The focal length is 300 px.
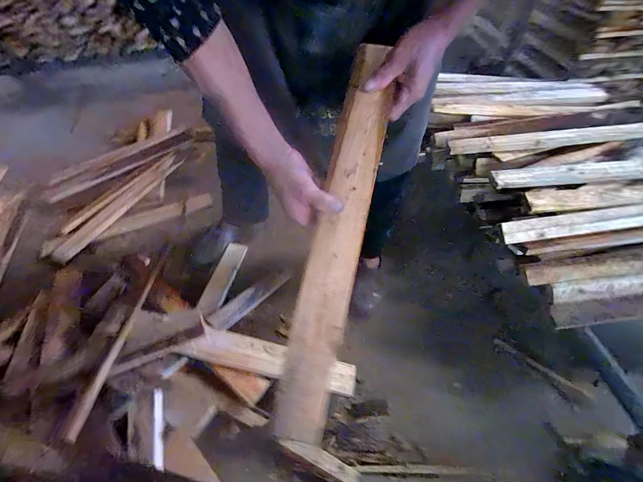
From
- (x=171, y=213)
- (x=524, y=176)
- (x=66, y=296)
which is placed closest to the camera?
(x=524, y=176)

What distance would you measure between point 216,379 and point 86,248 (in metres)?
0.573

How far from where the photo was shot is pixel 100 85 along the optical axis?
138.5cm

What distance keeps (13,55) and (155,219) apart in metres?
1.197

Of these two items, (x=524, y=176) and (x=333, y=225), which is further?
(x=524, y=176)

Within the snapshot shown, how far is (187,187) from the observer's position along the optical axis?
0.971m

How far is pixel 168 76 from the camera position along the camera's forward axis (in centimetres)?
135.8

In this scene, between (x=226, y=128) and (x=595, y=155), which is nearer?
(x=226, y=128)

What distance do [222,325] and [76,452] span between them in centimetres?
29.0

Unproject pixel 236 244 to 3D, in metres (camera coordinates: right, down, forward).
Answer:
(-0.236, 0.010, 0.826)

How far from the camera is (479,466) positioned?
1.619ft

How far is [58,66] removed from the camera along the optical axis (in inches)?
54.09

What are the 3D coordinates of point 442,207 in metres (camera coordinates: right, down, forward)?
(0.294, -0.082, 0.721)

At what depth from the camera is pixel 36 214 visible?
0.949 meters

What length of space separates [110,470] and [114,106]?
1.483m

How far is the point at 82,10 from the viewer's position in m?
1.213

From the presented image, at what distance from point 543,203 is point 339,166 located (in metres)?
0.412

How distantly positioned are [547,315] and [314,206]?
0.474 m

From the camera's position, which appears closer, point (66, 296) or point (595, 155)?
point (595, 155)

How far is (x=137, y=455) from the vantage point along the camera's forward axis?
45.3 centimetres

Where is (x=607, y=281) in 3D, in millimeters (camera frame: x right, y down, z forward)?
(500, 72, 518)

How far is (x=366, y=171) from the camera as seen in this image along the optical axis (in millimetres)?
369

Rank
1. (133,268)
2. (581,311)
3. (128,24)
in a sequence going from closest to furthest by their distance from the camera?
(581,311)
(133,268)
(128,24)
